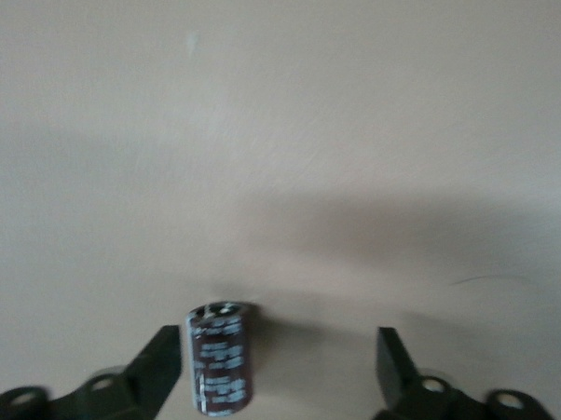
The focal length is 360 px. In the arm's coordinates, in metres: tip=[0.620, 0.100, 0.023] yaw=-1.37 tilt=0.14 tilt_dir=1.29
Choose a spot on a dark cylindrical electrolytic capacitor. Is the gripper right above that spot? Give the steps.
Dark cylindrical electrolytic capacitor: pixel (216, 325)
Going straight down, the gripper lands at: (288, 329)
Offset right in the picture ≈ -0.029 m
Offset up in the picture ≈ 0.010 m
Picture right, in the arm's axes = (cos(yaw), sin(yaw)) = (cos(-1.37), sin(-1.37)) = (0.199, -0.980)
Picture up, in the arm's axes = (-sin(yaw), cos(yaw)) = (0.980, 0.199)
Move = offset right × picture right + offset up × picture up = -0.029 × (0.199, -0.980) + 0.010 × (0.980, 0.199) = (0.004, 0.030) m
New position = tip + move = (0.620, 0.100) + (0.004, 0.030) = (0.624, 0.130) m
Length of the move = √(0.004² + 0.030²) = 0.030 m
Lined up (within 0.02 m)? 0.030 ≥ 0.02, so no
